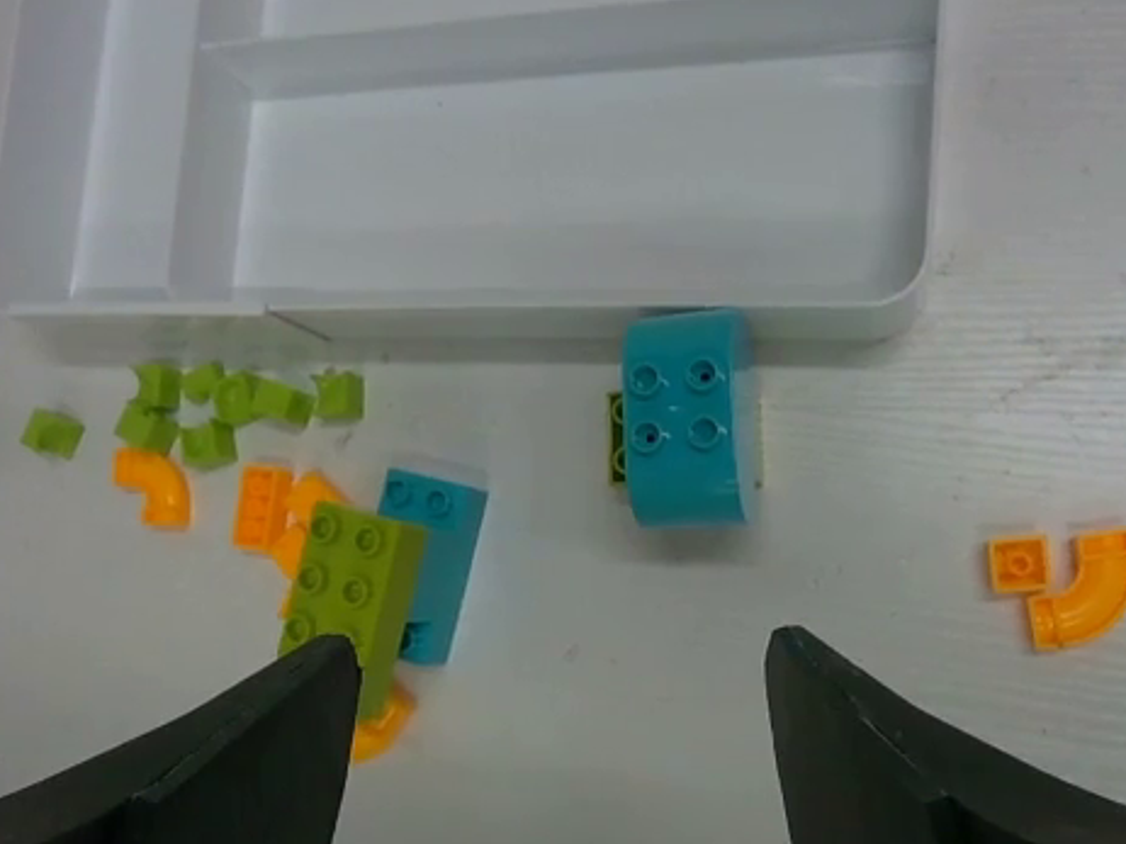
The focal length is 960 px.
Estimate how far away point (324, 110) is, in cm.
37.3
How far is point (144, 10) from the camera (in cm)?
40.6
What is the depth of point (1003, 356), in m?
0.30
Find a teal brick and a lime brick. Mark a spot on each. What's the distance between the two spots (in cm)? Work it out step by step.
Teal brick: pixel (687, 417), depth ≈ 26.5 cm
Lime brick: pixel (356, 577), depth ≈ 28.9 cm
Gap across the image ≈ 10.7 cm
Depth gap = 28.9 − 26.5 = 2.4 cm
Straight-line distance = √(gap across the image² + depth gap²) = √(10.7² + 2.4²) = 11.0 cm
